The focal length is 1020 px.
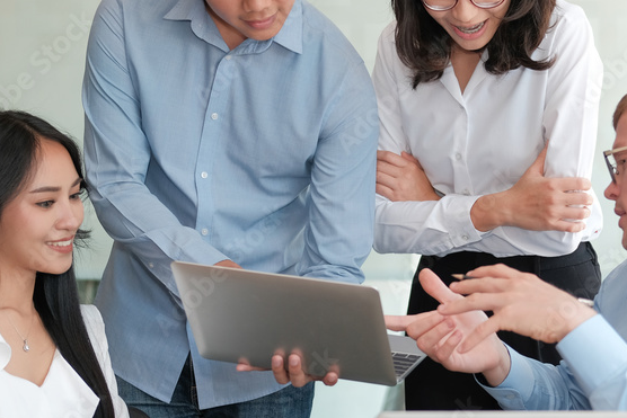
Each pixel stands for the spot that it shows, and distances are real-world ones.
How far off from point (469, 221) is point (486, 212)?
0.04m

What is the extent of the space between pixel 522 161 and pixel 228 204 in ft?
2.25

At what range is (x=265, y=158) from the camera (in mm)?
2222

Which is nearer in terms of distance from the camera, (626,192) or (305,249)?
(626,192)

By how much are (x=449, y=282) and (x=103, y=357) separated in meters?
0.80

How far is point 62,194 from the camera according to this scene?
220 centimetres

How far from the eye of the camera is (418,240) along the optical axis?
2339mm

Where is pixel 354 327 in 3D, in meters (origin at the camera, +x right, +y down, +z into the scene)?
(0.07, 0.20, 1.69)

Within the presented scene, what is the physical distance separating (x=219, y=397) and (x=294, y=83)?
703 millimetres

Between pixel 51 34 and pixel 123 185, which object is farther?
pixel 51 34

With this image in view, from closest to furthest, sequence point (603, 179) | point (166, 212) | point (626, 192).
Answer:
1. point (626, 192)
2. point (166, 212)
3. point (603, 179)

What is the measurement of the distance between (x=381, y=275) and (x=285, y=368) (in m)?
1.86

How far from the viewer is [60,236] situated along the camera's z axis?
7.07 feet

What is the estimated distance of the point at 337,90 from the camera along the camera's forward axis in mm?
2219

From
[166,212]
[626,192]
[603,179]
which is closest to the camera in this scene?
[626,192]

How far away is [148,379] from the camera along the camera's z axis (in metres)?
2.22

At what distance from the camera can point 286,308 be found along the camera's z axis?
68.6 inches

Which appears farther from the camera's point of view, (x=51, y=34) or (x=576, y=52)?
(x=51, y=34)

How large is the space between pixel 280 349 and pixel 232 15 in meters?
0.68

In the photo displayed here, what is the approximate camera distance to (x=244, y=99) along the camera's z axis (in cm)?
223

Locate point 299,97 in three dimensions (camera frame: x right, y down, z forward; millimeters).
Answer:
(-30, -241, 2219)

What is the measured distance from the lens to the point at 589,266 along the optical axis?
2373 millimetres

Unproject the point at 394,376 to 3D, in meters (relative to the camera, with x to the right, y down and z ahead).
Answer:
(0.14, 0.30, 1.79)
